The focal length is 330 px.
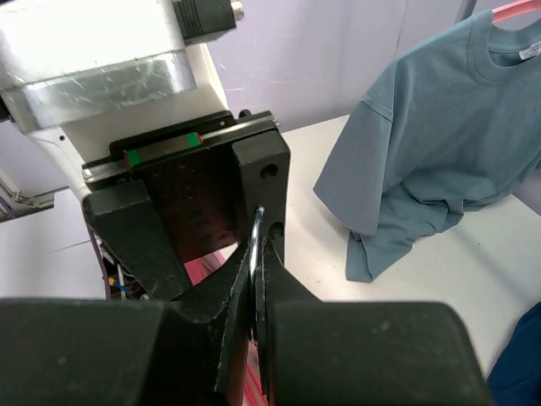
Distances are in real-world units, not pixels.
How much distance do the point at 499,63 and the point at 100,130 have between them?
53.1 cm

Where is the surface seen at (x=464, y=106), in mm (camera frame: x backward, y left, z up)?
(-496, -293, 153)

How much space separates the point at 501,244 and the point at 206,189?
69.9 cm

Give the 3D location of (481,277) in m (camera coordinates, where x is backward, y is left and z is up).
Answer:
(-0.598, -0.384, -0.128)

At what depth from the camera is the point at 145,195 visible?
0.116 meters

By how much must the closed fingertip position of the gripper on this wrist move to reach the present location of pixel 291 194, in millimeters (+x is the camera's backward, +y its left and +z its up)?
(-616, -53, 48)

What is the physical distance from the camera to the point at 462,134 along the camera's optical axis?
0.555 meters

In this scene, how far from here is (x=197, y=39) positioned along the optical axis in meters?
0.088

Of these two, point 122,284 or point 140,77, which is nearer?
point 140,77

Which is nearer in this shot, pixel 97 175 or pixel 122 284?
pixel 97 175

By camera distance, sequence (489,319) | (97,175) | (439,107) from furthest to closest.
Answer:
1. (489,319)
2. (439,107)
3. (97,175)

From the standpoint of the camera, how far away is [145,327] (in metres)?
0.032

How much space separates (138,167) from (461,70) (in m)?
0.471

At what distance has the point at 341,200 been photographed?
1.835 ft

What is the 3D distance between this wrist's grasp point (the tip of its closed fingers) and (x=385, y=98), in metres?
0.356

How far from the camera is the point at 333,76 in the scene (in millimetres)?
897

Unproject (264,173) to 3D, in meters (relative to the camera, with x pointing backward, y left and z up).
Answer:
(-0.136, 0.003, 0.014)

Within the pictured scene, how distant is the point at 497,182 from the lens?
65.8cm

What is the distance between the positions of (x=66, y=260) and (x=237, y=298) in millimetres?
716

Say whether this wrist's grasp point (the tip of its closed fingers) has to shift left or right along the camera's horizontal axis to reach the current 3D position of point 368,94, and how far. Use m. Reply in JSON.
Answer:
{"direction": "right", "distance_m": 0.136}

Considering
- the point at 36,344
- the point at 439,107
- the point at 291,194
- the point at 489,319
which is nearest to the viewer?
the point at 36,344

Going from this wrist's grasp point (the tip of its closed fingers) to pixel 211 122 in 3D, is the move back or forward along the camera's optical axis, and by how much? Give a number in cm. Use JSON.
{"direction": "back", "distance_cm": 1.9}

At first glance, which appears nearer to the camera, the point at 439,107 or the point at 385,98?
the point at 385,98

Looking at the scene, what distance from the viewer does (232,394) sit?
0.075m

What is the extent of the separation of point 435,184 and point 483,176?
0.308 feet

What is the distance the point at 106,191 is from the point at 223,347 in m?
0.084

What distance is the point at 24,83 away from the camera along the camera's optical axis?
7.4 centimetres
